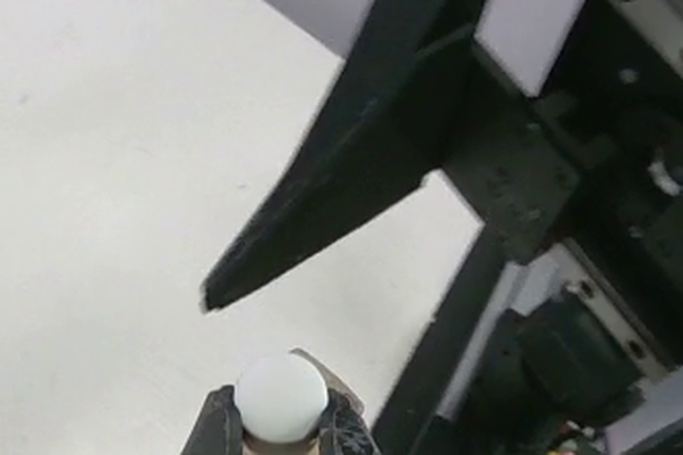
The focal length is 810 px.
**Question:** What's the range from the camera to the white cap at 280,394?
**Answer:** Approx. 133 millimetres.

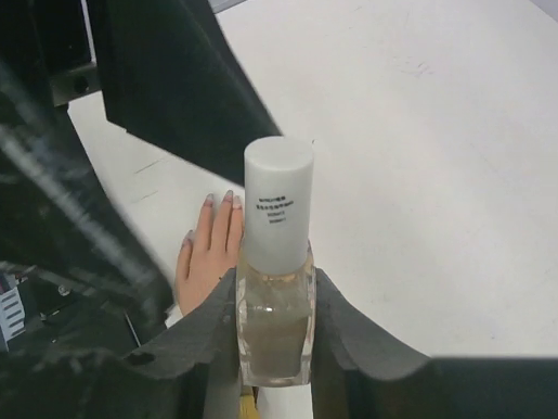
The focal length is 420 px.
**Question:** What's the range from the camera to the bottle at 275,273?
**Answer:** Approx. 110 millimetres.

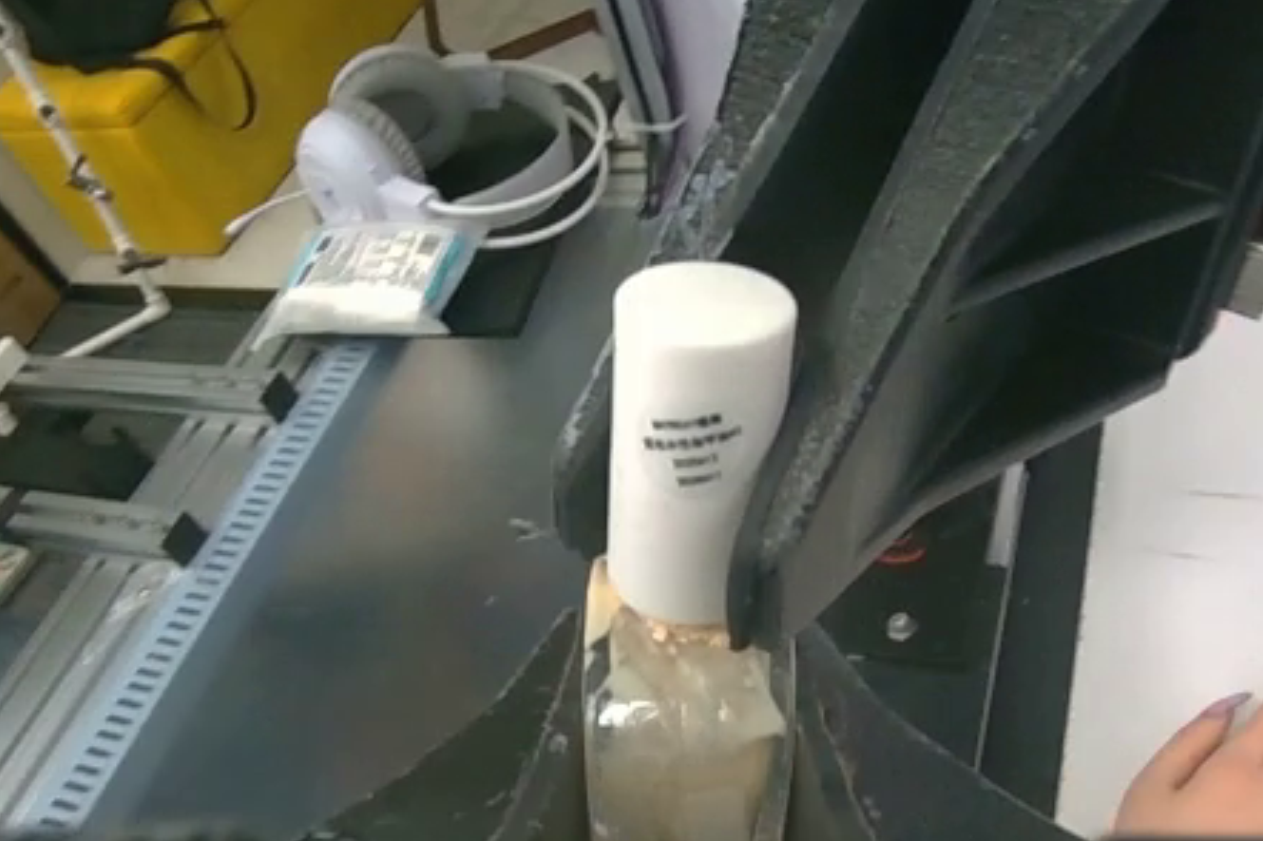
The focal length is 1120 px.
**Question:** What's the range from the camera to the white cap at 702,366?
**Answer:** Approx. 94 millimetres.

